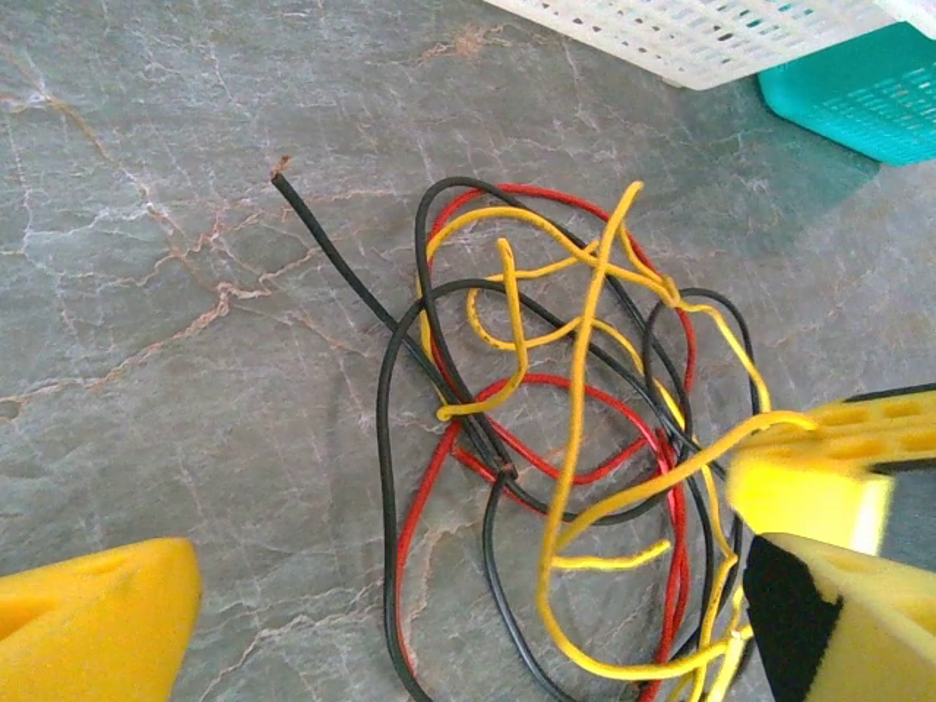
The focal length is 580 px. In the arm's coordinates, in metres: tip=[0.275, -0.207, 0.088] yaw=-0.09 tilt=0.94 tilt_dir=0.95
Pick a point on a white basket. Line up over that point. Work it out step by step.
White basket: at (704, 44)
Where the gripper would land: (308, 556)
Offset right in the image ≈ 0.153 m
Offset up in the image ≈ 0.221 m
Image right, in the arm's axes = (cos(yaw), sin(yaw)) = (cos(-0.09), sin(-0.09)) = (0.996, -0.090)
Image up, in the arm's axes = (-sin(yaw), cos(yaw)) = (0.090, 0.996)
Move = offset right * image right + offset up * image up = 0.153 * (0.996, -0.090) + 0.221 * (0.090, 0.996) = (0.172, 0.206) m
New position = tip + move = (0.275, -0.207) + (0.172, 0.206) = (0.447, -0.001) m
Length of the move = sqrt(0.172^2 + 0.206^2) = 0.268 m
Lined up before moving (within 0.02 m)? 0.268 >= 0.02, so no
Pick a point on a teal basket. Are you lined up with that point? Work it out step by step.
Teal basket: at (863, 94)
Where the gripper would land: (308, 556)
Offset right in the image ≈ 0.293 m
Offset up in the image ≈ 0.251 m
Image right, in the arm's axes = (cos(yaw), sin(yaw)) = (cos(-0.09), sin(-0.09)) = (0.996, -0.090)
Image up, in the arm's axes = (-sin(yaw), cos(yaw)) = (0.090, 0.996)
Move = offset right * image right + offset up * image up = 0.293 * (0.996, -0.090) + 0.251 * (0.090, 0.996) = (0.314, 0.224) m
New position = tip + move = (0.275, -0.207) + (0.314, 0.224) = (0.589, 0.017) m
Length of the move = sqrt(0.314^2 + 0.224^2) = 0.386 m
Lined up (within 0.02 m)? 0.386 >= 0.02, so no
